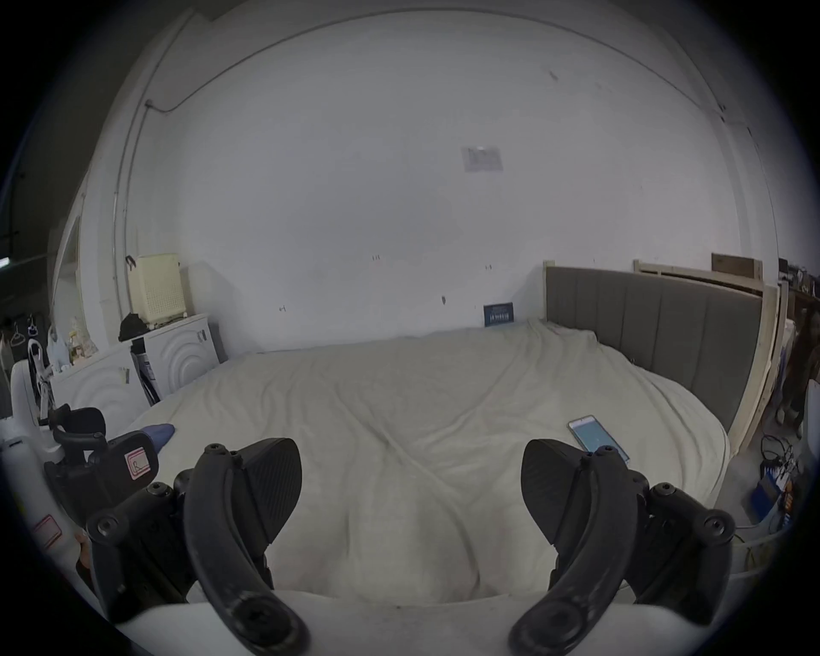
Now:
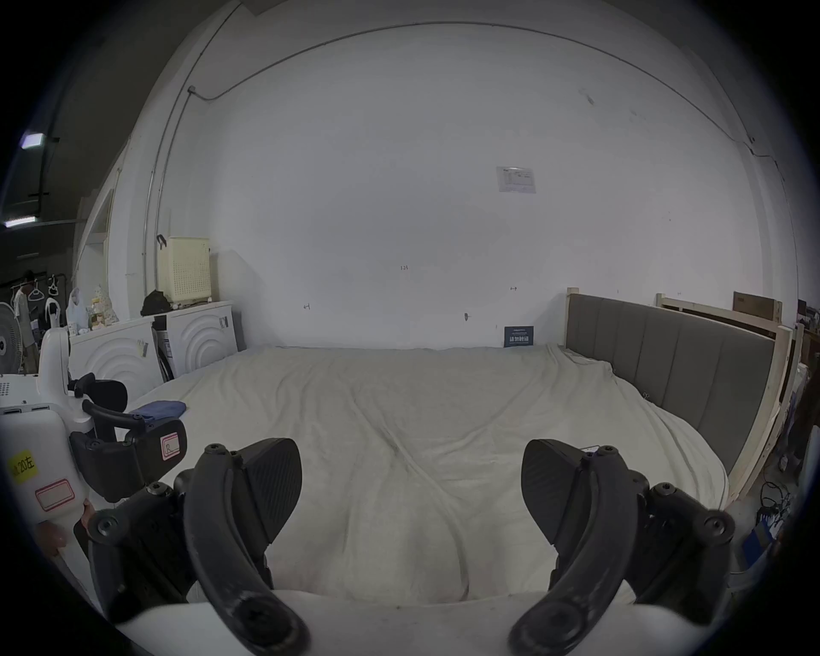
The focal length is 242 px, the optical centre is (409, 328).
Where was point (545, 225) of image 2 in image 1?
[514, 201]
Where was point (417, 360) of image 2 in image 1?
[398, 349]
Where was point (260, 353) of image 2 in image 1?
[241, 362]
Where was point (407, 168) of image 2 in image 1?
[370, 156]
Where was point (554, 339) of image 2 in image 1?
[534, 313]
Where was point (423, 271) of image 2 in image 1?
[395, 259]
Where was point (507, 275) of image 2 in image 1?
[481, 254]
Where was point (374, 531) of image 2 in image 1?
[375, 529]
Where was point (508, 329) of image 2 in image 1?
[487, 308]
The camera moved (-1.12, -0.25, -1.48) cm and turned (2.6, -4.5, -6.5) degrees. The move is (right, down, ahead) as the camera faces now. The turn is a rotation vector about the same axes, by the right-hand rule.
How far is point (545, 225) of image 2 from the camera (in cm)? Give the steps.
Match in image 1: (514, 201)
Lens distortion: too large to triangulate
Depth by eye ≈ 115.8 cm
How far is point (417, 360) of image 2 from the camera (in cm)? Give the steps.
Match in image 1: (398, 349)
Lens distortion: small
Corrected for the turn = (398, 349) rotated by (-2.6, 4.5, 6.5) degrees = (414, 360)
Shift in x = 414 − 417 = -3 px, too small to triangulate
Depth by eye ≈ 112.8 cm
